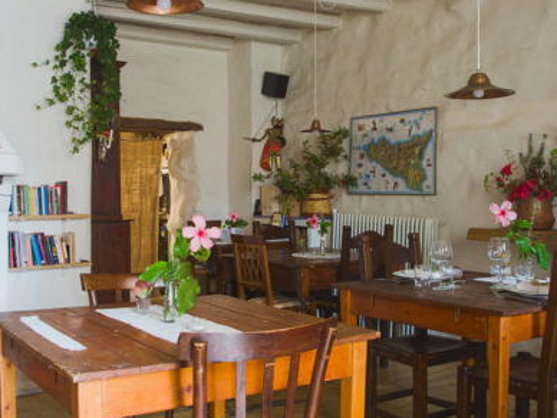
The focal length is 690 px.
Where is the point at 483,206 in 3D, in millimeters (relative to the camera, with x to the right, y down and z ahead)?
(1601, -18, 5569)

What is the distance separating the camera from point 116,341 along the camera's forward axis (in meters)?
2.13

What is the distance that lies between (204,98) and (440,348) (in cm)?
528

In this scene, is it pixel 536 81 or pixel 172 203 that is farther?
pixel 172 203

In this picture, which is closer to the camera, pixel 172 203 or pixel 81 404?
pixel 81 404

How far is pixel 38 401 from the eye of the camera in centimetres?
403

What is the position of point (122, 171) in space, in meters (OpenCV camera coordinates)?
(-1.76, -0.42, 7.73)

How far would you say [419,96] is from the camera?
19.9ft

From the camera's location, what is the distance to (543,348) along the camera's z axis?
2752 millimetres

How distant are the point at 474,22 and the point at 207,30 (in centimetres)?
270

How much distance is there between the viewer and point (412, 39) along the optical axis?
6.17m

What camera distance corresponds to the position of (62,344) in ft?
6.86

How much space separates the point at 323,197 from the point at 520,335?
3910 millimetres

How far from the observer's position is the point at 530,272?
3.31m

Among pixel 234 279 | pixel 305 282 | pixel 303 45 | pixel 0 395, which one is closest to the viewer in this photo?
pixel 0 395

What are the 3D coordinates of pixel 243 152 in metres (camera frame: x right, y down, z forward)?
(-0.41, -0.63, 7.89)

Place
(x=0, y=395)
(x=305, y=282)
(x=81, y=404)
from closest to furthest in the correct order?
(x=81, y=404)
(x=0, y=395)
(x=305, y=282)

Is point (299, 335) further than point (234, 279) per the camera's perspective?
No

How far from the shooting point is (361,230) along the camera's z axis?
6.59m

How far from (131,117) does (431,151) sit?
336 cm

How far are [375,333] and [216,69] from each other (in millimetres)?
6317

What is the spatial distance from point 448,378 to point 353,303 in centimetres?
166

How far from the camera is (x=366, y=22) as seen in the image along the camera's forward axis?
6.66 meters
